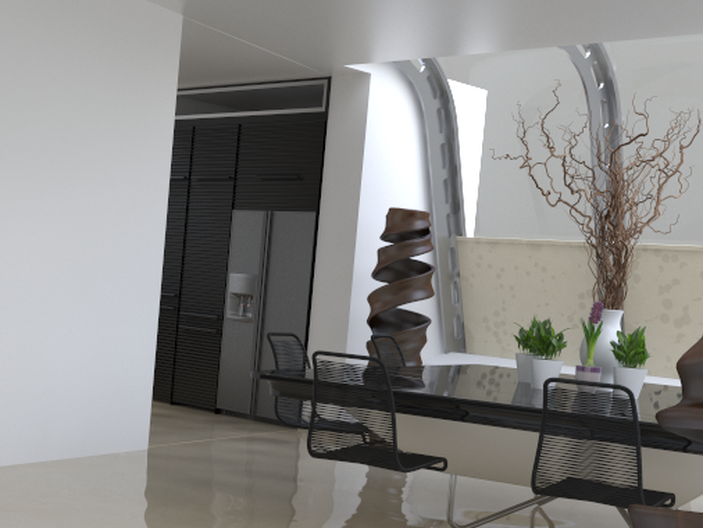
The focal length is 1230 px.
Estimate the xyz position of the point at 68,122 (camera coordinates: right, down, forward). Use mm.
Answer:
(-1675, -835, 7271)

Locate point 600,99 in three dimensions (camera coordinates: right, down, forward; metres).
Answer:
(1.84, -1.21, 9.40)

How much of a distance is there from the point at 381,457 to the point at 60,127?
3.22 metres

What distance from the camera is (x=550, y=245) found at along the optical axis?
1005 centimetres

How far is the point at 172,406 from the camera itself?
1107cm

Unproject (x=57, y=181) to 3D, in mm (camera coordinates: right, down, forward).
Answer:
(-1732, -488, 7209)

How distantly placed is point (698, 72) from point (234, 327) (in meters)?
4.28

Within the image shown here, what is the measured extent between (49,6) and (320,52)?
2572mm

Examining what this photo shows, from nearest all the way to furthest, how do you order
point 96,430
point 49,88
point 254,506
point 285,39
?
point 254,506, point 49,88, point 96,430, point 285,39

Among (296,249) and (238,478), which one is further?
(296,249)

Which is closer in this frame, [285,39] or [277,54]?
[285,39]

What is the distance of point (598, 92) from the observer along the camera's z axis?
30.7 feet

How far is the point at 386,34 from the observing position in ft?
27.5

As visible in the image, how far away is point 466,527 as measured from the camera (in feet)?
20.5

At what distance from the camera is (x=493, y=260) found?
10441mm

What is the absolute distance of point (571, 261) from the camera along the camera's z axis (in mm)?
9951

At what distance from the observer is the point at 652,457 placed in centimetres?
528

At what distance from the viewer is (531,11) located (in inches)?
294

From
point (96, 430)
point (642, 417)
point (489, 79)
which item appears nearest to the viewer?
point (642, 417)

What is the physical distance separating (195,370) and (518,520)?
4819mm

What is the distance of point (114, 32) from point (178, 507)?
10.1ft

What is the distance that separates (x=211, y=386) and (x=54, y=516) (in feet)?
17.0
